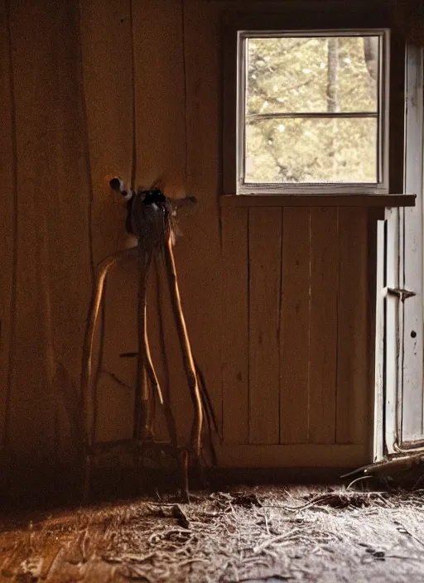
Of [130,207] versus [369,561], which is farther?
[130,207]

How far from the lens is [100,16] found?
7.92ft

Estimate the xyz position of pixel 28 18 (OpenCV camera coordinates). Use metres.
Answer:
(-0.70, -1.04, 2.42)

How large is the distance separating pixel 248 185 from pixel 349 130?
449 millimetres

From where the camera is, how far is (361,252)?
2479 mm

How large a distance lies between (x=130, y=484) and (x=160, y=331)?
23.9 inches

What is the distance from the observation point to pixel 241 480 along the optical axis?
99.4 inches

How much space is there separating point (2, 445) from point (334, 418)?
1342mm

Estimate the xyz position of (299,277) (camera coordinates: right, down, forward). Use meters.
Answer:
(0.35, -0.05, 2.50)

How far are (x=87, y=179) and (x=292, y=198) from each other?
2.63 ft

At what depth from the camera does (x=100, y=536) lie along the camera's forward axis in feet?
6.83

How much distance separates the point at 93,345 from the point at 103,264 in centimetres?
37

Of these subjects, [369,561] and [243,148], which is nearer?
[369,561]

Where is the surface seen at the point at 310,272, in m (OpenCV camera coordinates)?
(0.39, -0.07, 2.50)

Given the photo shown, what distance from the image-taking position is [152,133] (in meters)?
2.46

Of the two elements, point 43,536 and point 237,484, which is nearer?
point 43,536

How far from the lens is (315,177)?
2.48 metres

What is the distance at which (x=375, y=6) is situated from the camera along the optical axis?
240 centimetres

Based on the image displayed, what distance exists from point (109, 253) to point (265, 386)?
32.1 inches

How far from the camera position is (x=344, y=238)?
2.47 meters

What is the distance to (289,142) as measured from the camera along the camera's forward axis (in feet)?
8.14
